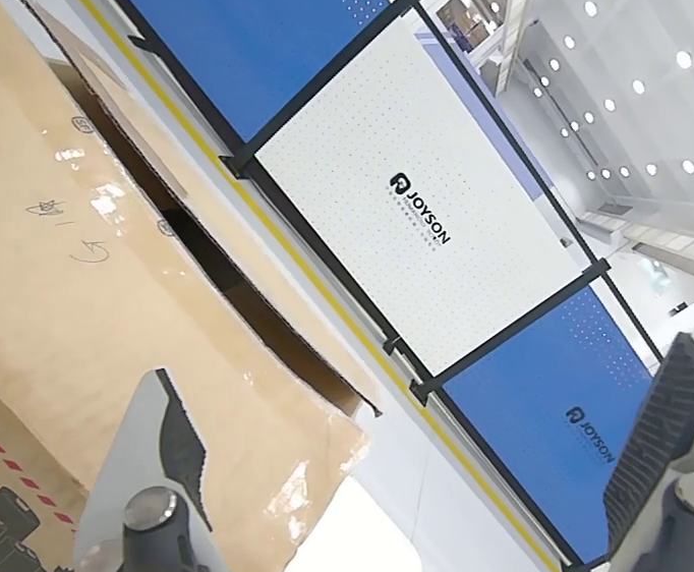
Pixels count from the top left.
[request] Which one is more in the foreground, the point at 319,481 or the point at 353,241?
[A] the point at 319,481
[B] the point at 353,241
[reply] A
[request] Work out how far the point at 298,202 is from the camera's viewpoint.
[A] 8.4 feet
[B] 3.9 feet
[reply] A
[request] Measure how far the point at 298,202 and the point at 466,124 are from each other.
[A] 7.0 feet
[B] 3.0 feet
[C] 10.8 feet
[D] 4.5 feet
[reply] B
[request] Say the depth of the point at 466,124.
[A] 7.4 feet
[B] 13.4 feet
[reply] A
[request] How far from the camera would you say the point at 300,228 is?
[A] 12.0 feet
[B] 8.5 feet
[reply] B
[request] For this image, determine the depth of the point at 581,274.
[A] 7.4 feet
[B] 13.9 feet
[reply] A
